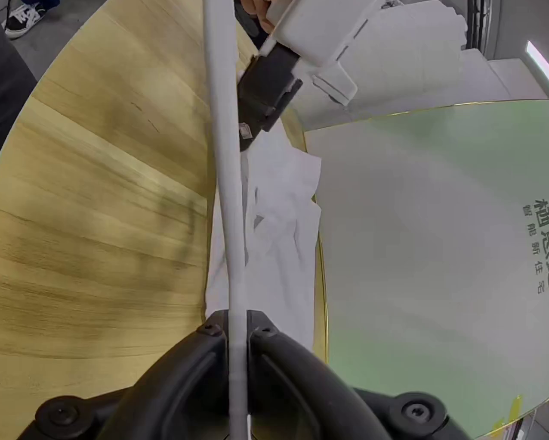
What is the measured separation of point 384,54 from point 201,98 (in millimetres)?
665

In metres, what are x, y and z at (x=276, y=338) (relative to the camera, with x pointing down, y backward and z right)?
(0.043, -0.084, 0.002)

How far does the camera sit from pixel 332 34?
0.512ft

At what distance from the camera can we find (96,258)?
0.13 m

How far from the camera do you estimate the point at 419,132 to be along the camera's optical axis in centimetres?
73.1

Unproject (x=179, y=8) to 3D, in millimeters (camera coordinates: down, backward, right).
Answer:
(-315, -254, -131)

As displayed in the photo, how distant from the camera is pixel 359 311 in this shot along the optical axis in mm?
650

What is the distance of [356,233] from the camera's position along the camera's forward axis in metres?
0.71

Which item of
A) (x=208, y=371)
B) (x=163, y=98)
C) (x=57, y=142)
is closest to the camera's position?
(x=208, y=371)

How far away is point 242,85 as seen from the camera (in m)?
0.19

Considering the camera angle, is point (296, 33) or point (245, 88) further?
point (245, 88)

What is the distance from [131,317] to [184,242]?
85mm

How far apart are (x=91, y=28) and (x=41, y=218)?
173 mm

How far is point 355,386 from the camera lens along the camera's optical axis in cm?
58.5

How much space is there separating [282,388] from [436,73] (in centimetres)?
100.0

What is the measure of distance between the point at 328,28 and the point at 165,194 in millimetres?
196

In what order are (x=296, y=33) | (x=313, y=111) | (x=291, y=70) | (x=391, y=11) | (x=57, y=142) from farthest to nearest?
1. (x=313, y=111)
2. (x=391, y=11)
3. (x=291, y=70)
4. (x=296, y=33)
5. (x=57, y=142)

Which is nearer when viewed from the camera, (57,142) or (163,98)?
(57,142)

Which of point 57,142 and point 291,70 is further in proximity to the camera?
point 291,70

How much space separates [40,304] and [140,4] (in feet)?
1.04

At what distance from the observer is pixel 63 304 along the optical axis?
0.10 meters

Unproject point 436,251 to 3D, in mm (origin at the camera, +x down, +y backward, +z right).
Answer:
(98, -628, 482)

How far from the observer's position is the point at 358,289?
2.194 feet
